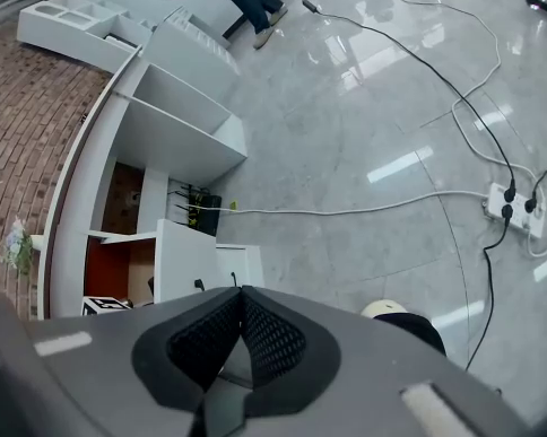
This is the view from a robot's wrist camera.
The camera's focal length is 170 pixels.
The depth at the point at (246, 138) is ninety-five centimetres.
The depth at the point at (390, 188) is fifty-one centimetres.
The depth at the point at (123, 153) is sixty-four centimetres.
The depth at the point at (327, 61) is sixty-nine centimetres.
The depth at the point at (253, 259) is seventy-three centimetres.
